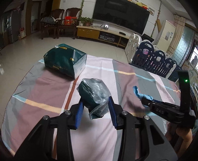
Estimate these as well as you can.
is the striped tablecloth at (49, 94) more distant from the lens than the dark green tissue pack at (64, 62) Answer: no
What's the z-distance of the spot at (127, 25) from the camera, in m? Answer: 1.751 meters
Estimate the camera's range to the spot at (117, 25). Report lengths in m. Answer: 1.822 meters
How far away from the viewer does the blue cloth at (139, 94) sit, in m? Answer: 0.199 meters
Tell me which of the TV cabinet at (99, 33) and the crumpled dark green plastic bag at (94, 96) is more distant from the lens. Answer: the TV cabinet
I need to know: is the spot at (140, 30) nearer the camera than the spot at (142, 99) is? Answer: no
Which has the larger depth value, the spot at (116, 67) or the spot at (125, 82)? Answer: the spot at (116, 67)
